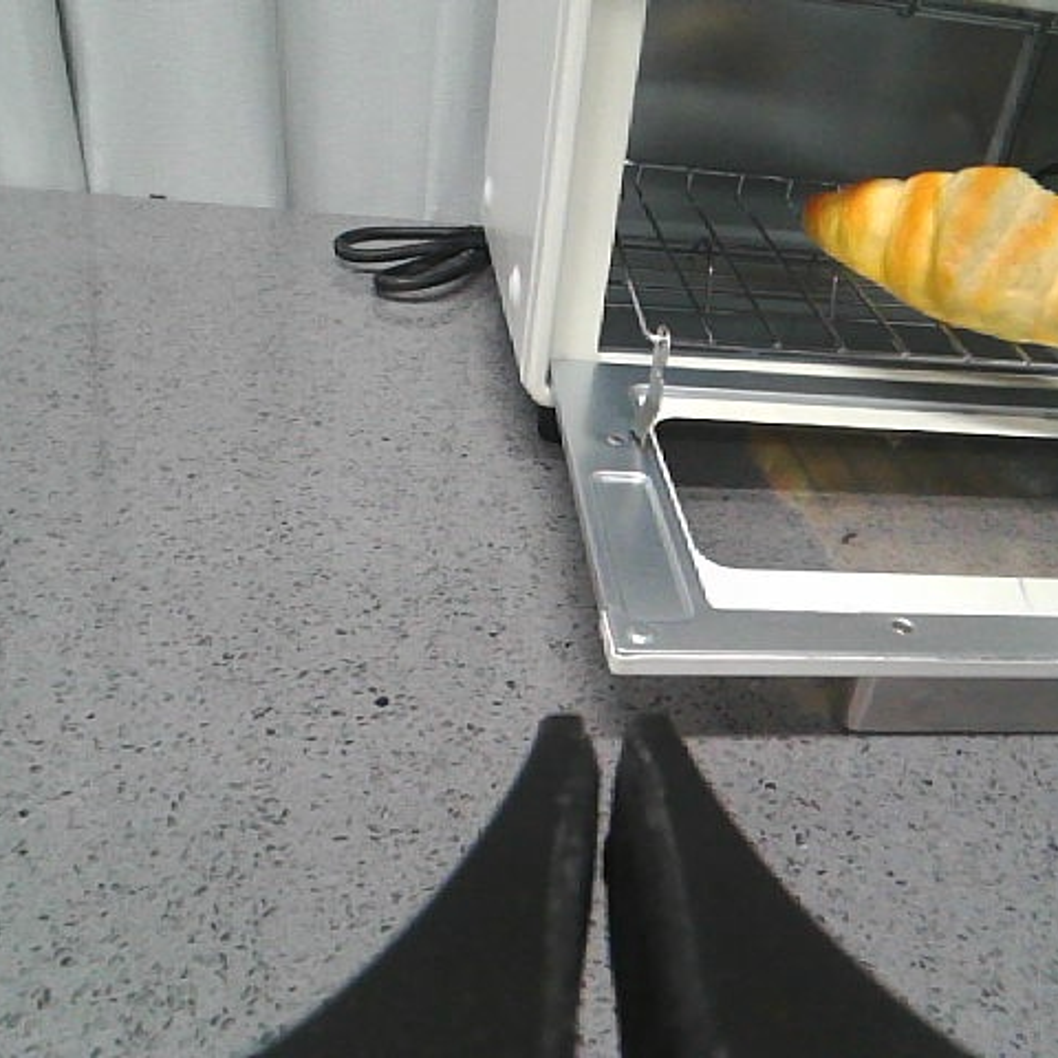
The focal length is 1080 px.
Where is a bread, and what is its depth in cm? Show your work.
Location: (1003, 258)
Endpoints: (985, 332), (1054, 194)
Size in the image = sqrt((1054 - 985)^2 + (332 - 194)^2) = 154 px
True size ≈ 5.3 cm
Depth = focal length * true size / size in the image = 1080 * 5.3 / 154 = 37.2 cm
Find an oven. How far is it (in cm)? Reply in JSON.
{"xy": [986, 530], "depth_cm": 41.5}
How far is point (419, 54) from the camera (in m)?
0.60
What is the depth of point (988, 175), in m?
0.39
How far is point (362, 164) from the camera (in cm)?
63.3
